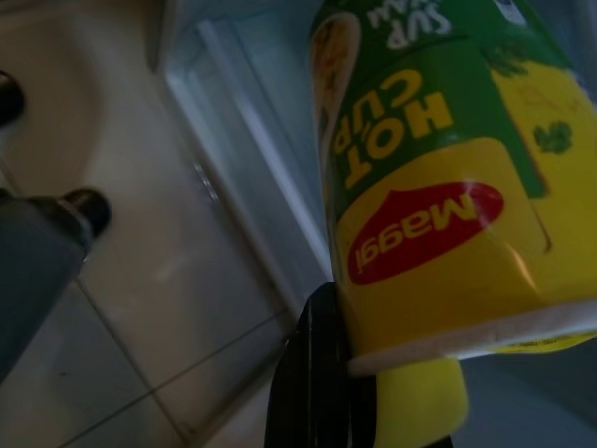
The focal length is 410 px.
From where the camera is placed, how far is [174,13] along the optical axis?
1.143 ft

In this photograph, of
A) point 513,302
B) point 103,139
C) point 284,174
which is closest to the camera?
point 513,302

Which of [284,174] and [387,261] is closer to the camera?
[387,261]

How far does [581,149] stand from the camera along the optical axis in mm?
64

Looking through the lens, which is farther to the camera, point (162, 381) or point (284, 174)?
point (162, 381)

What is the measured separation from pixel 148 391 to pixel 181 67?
0.464 m

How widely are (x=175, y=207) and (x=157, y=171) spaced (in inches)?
2.28

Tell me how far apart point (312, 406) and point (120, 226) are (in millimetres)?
575

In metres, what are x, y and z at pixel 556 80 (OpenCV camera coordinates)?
(0.046, -0.025, 0.070)

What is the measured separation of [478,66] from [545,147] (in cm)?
1.9

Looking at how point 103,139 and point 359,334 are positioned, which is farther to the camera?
point 103,139

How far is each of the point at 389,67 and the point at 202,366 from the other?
628 mm

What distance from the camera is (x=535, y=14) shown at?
84 mm

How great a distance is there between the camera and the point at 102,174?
0.569 m

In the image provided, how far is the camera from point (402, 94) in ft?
0.243

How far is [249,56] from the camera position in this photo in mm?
337

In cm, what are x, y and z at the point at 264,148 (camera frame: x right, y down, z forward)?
(-2.9, -6.4, 34.4)

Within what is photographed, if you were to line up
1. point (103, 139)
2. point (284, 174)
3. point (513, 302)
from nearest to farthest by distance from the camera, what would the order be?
1. point (513, 302)
2. point (284, 174)
3. point (103, 139)

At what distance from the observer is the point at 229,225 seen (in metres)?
0.628

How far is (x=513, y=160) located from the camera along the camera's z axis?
63mm

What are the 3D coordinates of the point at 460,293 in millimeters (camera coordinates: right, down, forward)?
(25, 11, 62)

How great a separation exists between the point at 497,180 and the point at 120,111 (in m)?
0.600

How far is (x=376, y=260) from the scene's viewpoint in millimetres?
69
